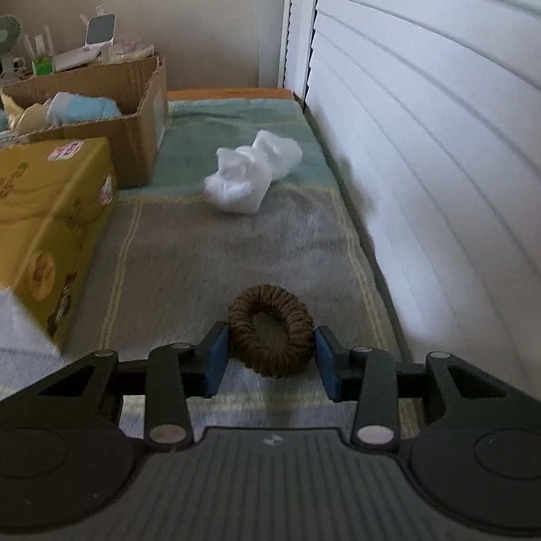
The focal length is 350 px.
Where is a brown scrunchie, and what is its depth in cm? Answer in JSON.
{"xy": [273, 301], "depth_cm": 15.6}
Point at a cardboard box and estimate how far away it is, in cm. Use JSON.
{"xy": [136, 85], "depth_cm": 31.8}
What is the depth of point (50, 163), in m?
0.179
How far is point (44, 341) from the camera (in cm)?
14.3
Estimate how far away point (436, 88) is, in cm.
14.5
